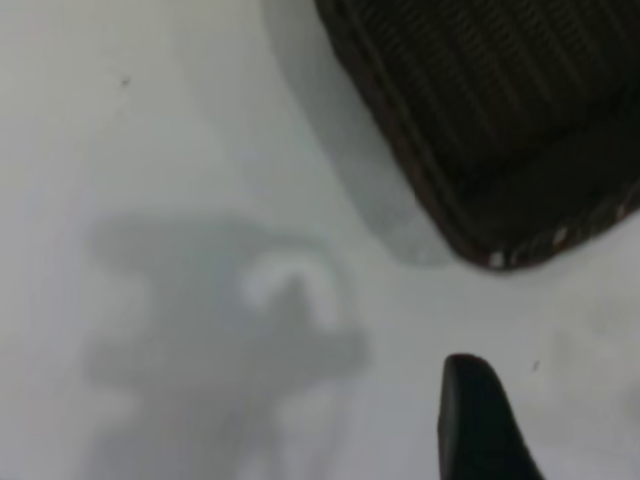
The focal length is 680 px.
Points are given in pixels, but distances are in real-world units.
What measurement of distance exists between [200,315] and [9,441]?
0.126 metres

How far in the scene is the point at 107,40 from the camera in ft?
1.316

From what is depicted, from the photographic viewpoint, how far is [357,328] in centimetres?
41.4

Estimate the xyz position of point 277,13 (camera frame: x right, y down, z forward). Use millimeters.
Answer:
(-26, -137, 416)

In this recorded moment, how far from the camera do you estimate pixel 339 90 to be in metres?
0.419

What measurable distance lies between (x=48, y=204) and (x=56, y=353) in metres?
0.085

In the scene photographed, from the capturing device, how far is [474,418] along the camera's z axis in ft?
0.329

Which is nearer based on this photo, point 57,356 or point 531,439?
point 57,356

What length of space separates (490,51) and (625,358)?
0.213 meters

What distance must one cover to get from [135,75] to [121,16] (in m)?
0.036

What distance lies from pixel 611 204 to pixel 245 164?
0.666 ft

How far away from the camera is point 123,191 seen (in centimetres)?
39.9

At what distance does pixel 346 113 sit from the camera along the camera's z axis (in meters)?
0.419

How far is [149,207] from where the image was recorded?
0.400m

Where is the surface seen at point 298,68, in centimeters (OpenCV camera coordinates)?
(-1.3, -10.5, 41.6)

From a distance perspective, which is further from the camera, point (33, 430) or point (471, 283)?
point (471, 283)

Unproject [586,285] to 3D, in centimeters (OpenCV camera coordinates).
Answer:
(16.9, 2.9, 43.7)

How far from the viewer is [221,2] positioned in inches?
16.20

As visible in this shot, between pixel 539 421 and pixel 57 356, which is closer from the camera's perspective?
pixel 57 356

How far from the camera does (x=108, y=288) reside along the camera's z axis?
15.54 inches

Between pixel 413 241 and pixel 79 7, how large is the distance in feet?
0.791
